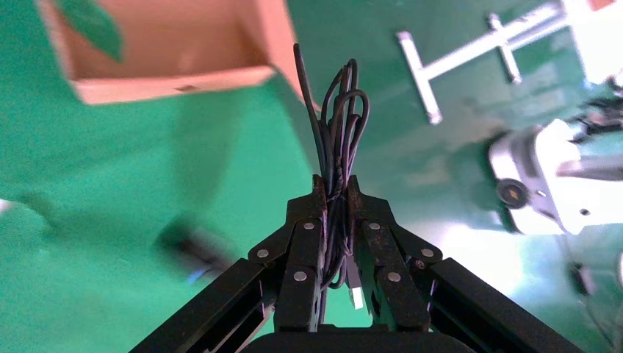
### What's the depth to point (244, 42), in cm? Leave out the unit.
37.1

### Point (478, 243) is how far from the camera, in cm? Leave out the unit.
53.8

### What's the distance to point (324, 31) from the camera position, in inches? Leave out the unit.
16.9

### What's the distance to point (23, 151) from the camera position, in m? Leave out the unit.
0.266

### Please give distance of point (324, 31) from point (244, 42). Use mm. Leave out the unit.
119

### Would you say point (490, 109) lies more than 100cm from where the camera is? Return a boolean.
false

